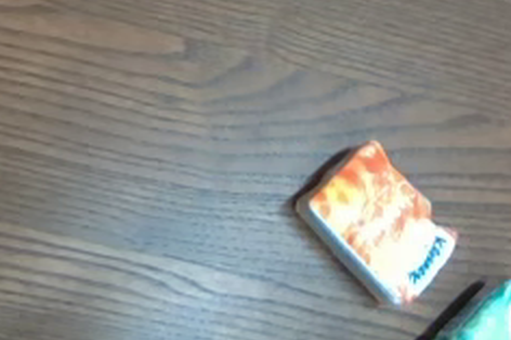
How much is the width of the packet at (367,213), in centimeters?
5.5 centimeters.
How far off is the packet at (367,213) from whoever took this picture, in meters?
0.365 meters.
